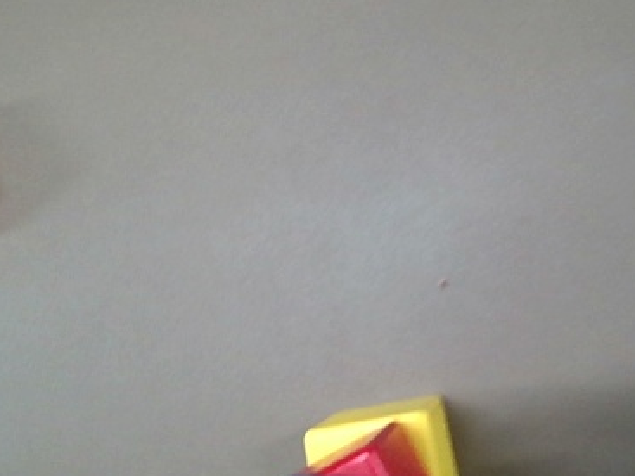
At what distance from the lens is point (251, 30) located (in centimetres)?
34.0

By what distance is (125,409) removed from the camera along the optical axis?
0.339 meters

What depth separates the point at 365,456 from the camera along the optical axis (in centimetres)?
20.5

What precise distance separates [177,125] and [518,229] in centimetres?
17.6

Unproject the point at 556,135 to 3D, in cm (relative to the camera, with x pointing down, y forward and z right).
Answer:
(-4.6, 29.1, 10.7)

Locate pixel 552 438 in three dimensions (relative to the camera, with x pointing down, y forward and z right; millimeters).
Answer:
(87, 278, 102)

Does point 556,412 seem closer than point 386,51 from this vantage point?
Yes

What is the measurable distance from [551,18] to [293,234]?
154 mm

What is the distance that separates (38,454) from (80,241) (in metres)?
0.111

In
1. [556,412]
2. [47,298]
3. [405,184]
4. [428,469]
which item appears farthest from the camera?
[47,298]

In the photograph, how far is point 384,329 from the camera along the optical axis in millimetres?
305

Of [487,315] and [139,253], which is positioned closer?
[487,315]

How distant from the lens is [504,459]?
28.3cm

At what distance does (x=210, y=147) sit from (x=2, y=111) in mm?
123

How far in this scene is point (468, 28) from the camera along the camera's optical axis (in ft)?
1.011

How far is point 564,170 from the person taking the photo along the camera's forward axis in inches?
11.36

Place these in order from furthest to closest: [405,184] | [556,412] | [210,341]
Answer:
[210,341], [405,184], [556,412]

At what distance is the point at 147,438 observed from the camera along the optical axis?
0.334 m

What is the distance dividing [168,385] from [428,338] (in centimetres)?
13.0

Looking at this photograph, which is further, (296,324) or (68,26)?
(68,26)

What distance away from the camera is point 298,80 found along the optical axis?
0.330 meters

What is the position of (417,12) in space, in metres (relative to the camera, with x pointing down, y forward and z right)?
(-0.106, 0.316, 0.048)

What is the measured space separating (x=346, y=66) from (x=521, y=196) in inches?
4.09
